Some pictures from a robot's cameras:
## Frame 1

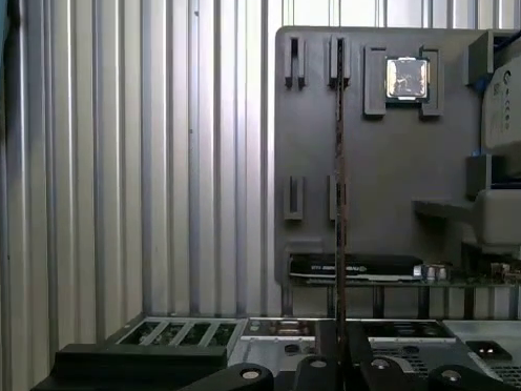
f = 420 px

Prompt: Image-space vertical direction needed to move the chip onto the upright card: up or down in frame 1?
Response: down

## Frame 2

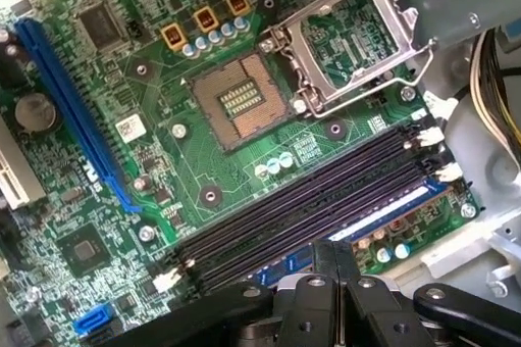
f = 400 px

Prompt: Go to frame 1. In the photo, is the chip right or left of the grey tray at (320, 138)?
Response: right

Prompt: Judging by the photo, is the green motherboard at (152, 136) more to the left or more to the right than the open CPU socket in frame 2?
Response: left

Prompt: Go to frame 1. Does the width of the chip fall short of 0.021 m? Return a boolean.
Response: False

